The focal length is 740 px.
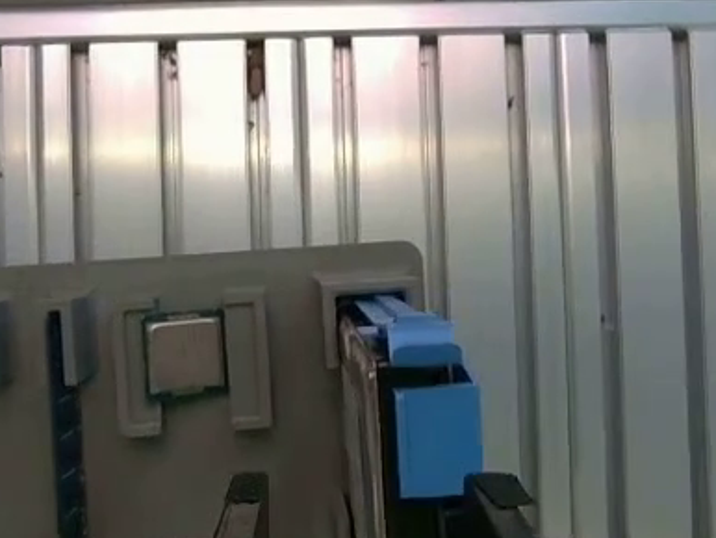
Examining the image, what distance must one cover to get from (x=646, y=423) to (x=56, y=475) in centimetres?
26.1

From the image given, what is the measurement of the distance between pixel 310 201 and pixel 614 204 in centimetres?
14.2

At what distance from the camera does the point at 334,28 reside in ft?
1.087

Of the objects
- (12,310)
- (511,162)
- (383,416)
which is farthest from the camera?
(511,162)

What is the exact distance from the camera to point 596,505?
0.350m

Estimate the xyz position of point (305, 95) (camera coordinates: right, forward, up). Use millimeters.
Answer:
(-24, 332, 79)

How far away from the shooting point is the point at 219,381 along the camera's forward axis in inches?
12.53

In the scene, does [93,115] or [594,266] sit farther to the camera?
[594,266]

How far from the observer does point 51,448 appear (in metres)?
0.320

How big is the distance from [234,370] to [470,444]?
16.0 centimetres

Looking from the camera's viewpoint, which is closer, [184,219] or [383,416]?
[383,416]

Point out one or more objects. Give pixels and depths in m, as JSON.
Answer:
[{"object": "small silver chip", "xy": [180, 357], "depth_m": 0.313}]

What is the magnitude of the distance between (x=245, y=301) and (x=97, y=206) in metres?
0.081

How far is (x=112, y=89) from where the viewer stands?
12.75 inches

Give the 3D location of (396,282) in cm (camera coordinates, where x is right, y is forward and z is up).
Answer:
(1.6, 31.2, -0.5)

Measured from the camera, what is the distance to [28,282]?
0.316m

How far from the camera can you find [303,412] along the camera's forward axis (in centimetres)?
32.7

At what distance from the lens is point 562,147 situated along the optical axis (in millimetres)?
344
